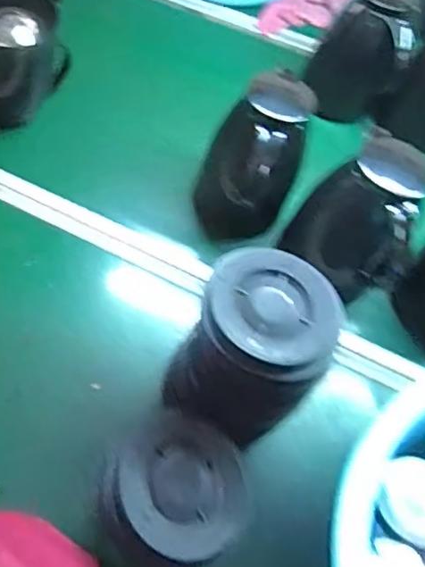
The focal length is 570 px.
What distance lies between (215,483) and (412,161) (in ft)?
1.295

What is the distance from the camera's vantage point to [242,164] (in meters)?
0.676

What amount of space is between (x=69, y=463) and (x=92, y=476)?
27 mm

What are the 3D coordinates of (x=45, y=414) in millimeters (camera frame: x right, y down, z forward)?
(-185, 136, 648)

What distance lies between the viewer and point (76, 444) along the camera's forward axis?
0.639 meters

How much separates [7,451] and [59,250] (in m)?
0.243

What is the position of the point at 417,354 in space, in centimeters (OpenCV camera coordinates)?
(24.5, 7.3, 80.2)

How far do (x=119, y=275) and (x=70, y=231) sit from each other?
0.306 feet

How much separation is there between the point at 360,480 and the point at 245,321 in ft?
0.676

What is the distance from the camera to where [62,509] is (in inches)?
23.89

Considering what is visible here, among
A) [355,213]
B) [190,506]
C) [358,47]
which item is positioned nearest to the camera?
[190,506]

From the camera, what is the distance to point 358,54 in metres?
0.897

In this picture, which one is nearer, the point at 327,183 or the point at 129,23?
the point at 327,183

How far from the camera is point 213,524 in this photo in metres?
0.550

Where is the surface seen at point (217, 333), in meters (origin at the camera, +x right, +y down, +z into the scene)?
(0.000, 0.038, 0.530)

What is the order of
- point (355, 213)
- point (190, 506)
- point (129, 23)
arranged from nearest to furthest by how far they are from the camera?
point (190, 506) < point (355, 213) < point (129, 23)

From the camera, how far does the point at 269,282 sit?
1.805 feet

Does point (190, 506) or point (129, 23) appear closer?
point (190, 506)

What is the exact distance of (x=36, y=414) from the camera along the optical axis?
646mm

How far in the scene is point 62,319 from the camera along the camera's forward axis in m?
0.698

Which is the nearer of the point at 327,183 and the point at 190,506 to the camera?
the point at 190,506

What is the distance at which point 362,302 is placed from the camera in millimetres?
816

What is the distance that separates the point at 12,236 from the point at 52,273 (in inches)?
2.98
